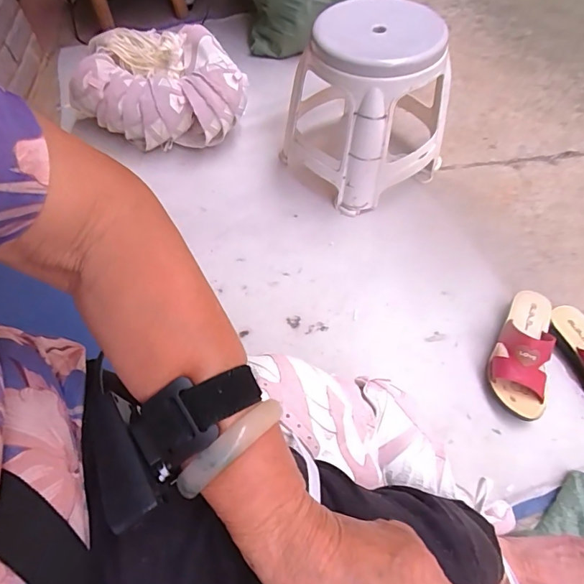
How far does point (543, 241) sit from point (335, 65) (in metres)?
0.546

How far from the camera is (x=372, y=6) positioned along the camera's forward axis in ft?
2.607

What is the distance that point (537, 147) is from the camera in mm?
1044

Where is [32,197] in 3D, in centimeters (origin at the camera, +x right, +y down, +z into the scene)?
(-11.6, -4.2, 18.3)

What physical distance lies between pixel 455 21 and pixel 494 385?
4.080ft

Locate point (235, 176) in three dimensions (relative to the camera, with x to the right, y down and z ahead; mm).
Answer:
(-139, -281, 1018)

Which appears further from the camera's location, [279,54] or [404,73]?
[279,54]

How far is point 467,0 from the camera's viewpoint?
145.8 cm

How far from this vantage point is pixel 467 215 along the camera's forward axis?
3.051 feet

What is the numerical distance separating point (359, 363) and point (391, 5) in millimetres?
664

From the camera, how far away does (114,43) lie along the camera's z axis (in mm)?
1023

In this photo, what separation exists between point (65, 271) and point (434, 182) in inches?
36.52

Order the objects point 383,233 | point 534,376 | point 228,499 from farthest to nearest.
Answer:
point 383,233 > point 534,376 > point 228,499

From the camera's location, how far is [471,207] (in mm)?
948

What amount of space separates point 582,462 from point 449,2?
5.079 feet

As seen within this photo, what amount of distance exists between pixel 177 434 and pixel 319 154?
793 mm

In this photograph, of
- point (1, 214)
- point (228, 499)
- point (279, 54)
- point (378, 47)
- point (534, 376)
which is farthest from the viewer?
point (279, 54)

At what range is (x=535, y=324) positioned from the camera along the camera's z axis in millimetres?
751

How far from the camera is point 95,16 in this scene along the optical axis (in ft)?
4.152

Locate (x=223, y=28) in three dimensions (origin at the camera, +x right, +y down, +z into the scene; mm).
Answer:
(-216, -833, 1309)

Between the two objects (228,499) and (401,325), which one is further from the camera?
(401,325)

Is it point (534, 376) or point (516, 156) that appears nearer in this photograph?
point (534, 376)

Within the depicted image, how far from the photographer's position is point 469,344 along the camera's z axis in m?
0.761
